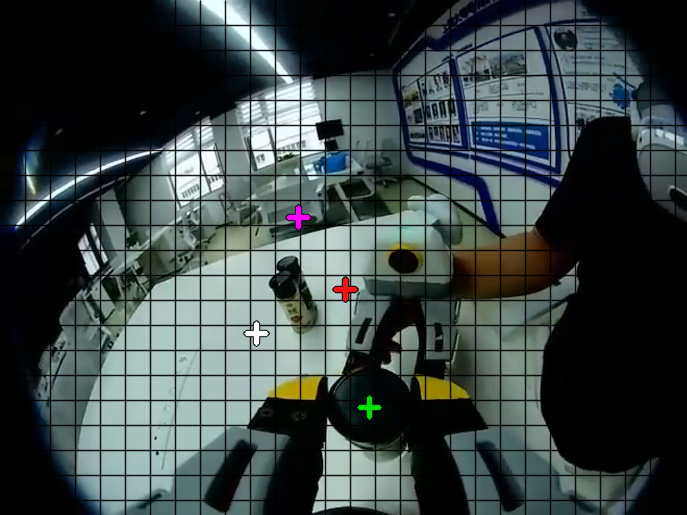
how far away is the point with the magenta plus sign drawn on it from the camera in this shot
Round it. 173 cm
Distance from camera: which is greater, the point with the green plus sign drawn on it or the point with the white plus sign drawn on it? the point with the white plus sign drawn on it
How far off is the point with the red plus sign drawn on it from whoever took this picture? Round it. 46 cm
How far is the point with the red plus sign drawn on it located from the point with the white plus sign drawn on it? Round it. 20 cm
